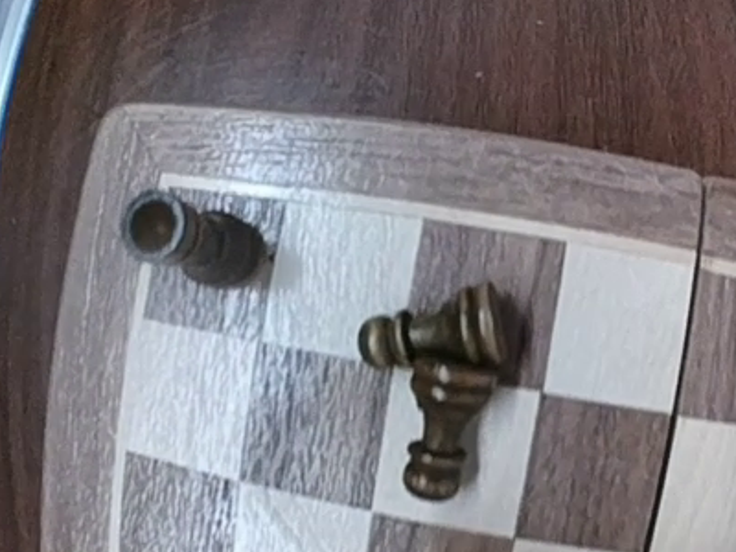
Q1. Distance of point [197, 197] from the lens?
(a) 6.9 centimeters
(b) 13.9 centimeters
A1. b

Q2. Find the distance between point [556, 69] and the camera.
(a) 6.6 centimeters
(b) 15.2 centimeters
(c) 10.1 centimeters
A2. b

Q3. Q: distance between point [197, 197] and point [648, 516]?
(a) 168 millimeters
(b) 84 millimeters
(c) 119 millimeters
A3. c

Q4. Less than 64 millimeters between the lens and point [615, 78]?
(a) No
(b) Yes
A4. a

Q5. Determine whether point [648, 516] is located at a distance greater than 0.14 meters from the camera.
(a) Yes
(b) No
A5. b

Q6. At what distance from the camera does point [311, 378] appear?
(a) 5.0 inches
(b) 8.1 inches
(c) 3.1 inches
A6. a

